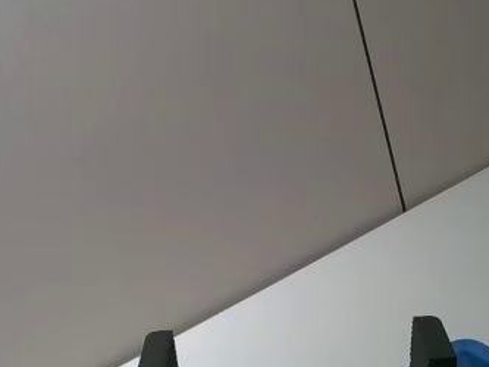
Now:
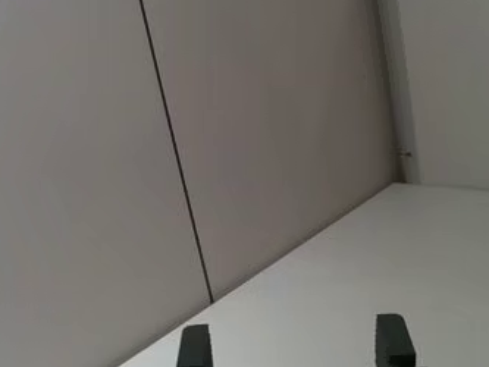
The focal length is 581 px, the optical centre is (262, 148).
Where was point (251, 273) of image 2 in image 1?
[450, 184]
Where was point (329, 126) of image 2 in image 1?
out of view
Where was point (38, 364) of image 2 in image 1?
[231, 257]
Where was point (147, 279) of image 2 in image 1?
[336, 184]
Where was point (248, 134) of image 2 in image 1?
[449, 31]
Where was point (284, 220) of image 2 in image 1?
out of view
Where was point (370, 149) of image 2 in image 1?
out of view
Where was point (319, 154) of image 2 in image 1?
out of view
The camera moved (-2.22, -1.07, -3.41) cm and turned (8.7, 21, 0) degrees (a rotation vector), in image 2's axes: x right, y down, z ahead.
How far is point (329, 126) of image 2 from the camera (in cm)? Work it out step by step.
Same point in image 1: out of view, so can't triangulate
Depth ≈ 85.0 cm
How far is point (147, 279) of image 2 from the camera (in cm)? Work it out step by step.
Same point in image 1: (336, 184)
Lens distortion: small
Corrected for the turn = (336, 184) rotated by (-8.7, -21, 0) degrees = (119, 277)
Disparity in x = 119 − 147 = -28 px
Pixels from centre = 119 − 262 = -143 px
Depth = (focal length × move right − pixels from centre × move ahead) / disparity = (581 × (-2.22) − (-143) × (-3.41)) / (-28) = (-1289.82 − 487.63) / (-28) = -1777.45 / (-28) = 63.5 cm
